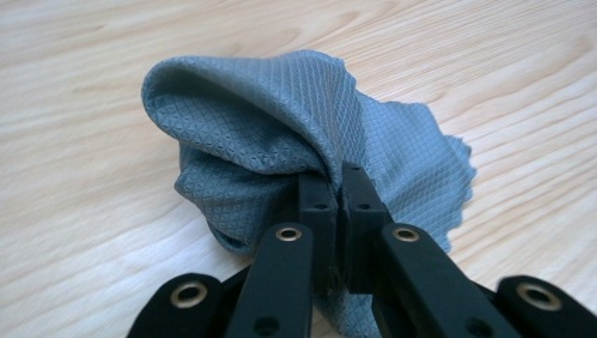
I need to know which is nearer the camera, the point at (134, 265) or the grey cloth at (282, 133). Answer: the grey cloth at (282, 133)
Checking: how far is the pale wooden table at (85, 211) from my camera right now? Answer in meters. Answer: 0.132 m
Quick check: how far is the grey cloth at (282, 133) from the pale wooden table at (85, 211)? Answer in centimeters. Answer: 9.9 cm
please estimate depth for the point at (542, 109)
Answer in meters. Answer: 0.177 m
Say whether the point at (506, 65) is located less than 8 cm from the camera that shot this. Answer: no
